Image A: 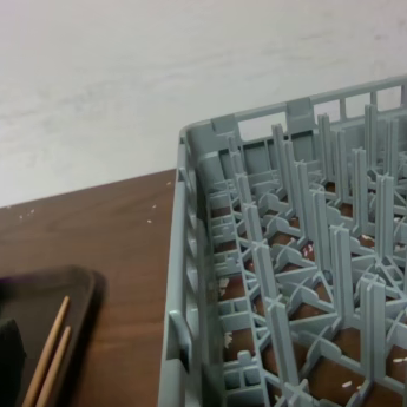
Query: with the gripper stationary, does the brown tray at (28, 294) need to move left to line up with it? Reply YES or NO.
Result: NO
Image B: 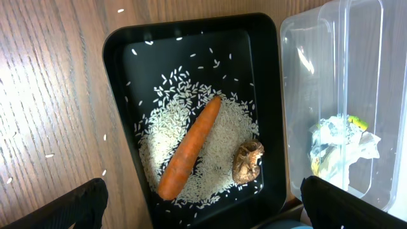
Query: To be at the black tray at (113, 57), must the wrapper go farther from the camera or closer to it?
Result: Closer
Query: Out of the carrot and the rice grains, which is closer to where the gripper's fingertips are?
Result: The carrot
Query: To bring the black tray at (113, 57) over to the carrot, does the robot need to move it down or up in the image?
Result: Down
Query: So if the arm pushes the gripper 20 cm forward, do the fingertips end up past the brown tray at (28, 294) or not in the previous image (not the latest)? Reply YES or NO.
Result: NO
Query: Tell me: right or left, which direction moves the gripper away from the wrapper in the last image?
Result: Left
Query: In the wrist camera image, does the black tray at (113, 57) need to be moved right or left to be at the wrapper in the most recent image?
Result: Right
